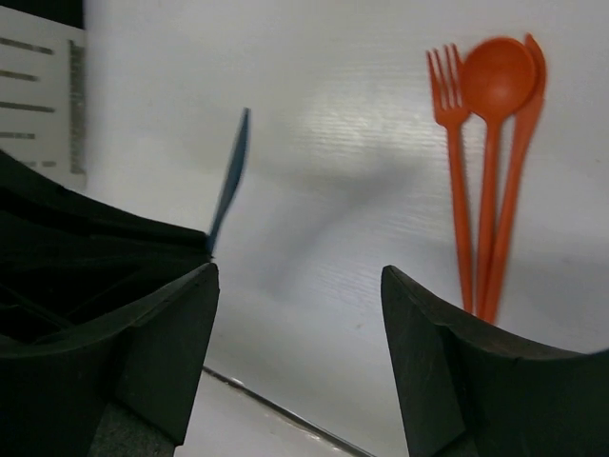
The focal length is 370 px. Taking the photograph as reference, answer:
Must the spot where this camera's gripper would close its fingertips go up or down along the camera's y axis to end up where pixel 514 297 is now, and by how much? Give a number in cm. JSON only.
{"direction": "down", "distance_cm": 2.6}

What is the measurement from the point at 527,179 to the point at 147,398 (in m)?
0.226

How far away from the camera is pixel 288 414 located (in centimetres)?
34.9

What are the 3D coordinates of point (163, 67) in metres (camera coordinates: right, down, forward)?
(-0.150, -0.159, 0.372)

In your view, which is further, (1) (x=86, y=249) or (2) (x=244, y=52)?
(2) (x=244, y=52)

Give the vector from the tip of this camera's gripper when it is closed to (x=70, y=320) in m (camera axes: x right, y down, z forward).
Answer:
(-0.117, 0.029, 0.039)

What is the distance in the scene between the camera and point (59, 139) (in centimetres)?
43.5

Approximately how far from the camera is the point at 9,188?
0.530ft

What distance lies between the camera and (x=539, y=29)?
20.9 cm

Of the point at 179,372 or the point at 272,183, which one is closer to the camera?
the point at 179,372

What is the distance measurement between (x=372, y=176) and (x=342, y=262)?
72mm

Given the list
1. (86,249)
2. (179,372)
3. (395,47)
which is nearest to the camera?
(179,372)

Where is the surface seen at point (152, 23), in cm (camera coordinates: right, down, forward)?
(-16.1, -20.3, 37.1)

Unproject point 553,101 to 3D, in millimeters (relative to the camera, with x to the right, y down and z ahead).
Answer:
(137, -71, 210)

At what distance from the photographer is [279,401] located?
0.353 meters

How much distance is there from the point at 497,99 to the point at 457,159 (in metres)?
0.041

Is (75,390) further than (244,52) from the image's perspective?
No

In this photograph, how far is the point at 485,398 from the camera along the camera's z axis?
60 mm

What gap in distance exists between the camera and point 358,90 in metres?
0.270

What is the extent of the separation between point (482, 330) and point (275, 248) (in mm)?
257

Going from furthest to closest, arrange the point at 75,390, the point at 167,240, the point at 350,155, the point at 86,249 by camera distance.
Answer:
the point at 350,155
the point at 167,240
the point at 86,249
the point at 75,390

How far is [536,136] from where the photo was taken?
0.712ft

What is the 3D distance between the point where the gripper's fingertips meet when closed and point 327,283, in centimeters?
16.0

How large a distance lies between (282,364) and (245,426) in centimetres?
9.1

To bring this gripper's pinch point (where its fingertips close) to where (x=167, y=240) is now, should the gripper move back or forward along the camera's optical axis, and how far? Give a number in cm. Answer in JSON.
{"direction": "forward", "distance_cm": 6.4}

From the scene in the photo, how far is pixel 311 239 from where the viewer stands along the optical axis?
0.309 m

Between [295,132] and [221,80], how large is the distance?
3.71 inches
